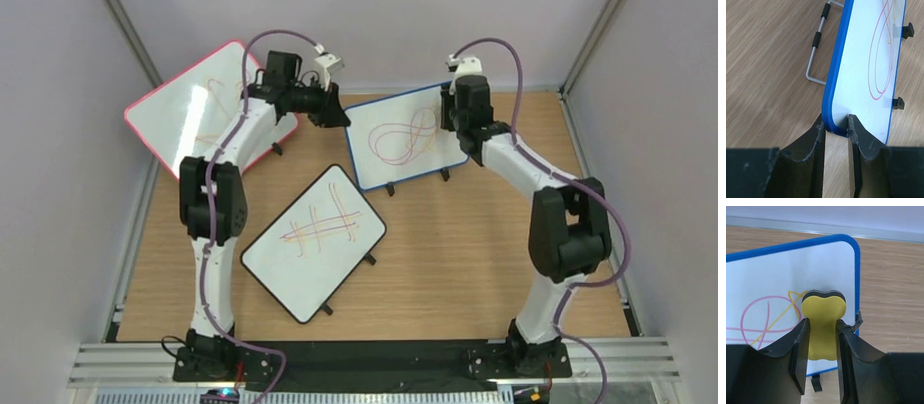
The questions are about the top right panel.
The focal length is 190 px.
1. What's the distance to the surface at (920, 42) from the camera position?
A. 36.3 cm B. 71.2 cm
A. 36.3 cm
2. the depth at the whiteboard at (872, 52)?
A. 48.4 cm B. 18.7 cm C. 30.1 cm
B. 18.7 cm
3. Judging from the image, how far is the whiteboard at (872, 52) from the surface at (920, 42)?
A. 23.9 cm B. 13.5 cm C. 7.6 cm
A. 23.9 cm
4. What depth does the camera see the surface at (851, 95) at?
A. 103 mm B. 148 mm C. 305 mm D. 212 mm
B. 148 mm
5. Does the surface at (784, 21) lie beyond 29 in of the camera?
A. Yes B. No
B. No
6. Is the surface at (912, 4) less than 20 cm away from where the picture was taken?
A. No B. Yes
A. No
